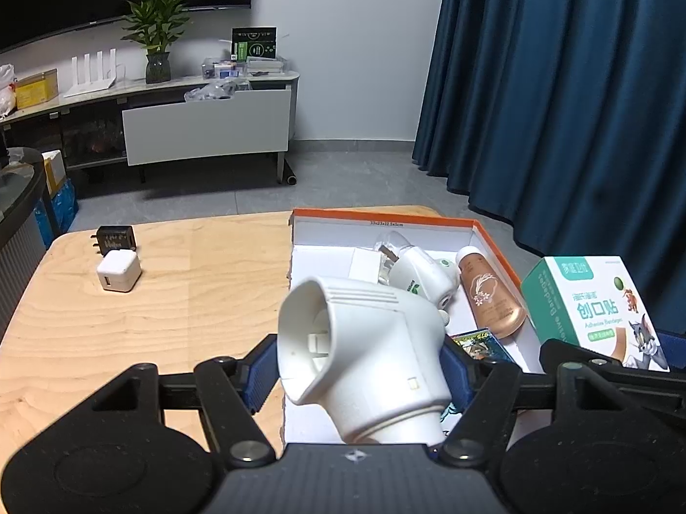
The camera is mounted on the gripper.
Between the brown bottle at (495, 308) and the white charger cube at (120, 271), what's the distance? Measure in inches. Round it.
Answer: 15 in
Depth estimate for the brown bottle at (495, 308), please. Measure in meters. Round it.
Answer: 0.35 m
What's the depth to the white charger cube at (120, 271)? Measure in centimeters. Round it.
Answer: 32 cm
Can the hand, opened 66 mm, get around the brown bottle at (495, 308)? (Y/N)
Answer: Y
